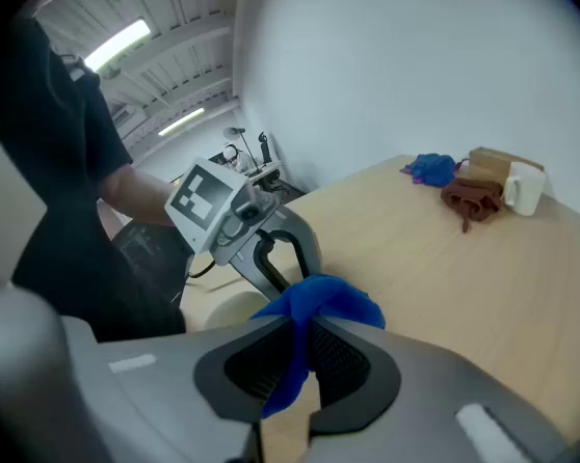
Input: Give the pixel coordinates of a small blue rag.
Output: (429, 167)
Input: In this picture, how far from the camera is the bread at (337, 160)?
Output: I can't spot any bread.
